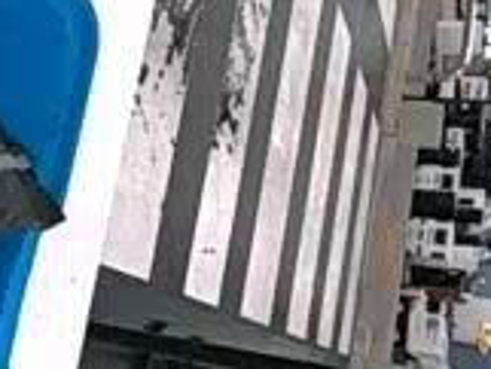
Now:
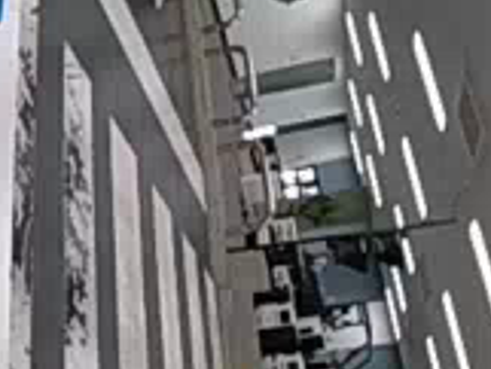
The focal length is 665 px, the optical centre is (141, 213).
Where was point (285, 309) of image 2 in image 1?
[449, 174]
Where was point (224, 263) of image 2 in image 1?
[395, 110]
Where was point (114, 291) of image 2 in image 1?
[273, 106]
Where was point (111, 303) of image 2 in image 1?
[267, 118]
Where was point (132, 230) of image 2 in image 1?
[305, 48]
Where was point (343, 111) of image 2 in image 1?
out of view
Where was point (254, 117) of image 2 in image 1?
out of view
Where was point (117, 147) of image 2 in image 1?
out of view
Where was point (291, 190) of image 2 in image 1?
out of view
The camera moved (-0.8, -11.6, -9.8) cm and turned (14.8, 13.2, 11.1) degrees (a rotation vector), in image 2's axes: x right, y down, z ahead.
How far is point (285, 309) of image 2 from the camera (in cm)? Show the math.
In image 1: (449, 174)
Lens distortion: small
With the camera's turn undone = (449, 174) rotated by (-14.8, -13.2, -11.1) degrees = (284, 303)
Parallax in y = 303 - 309 = -6 px, too small to triangulate
Depth by eye ≈ 939.1 cm
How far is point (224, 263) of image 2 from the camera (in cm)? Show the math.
In image 1: (395, 110)
Lens distortion: small
With the camera's turn undone = (395, 110) rotated by (-14.8, -13.2, -11.1) degrees = (223, 254)
Parallax in y = 254 - 263 = -9 px, too small to triangulate
Depth by eye ≈ 716.0 cm
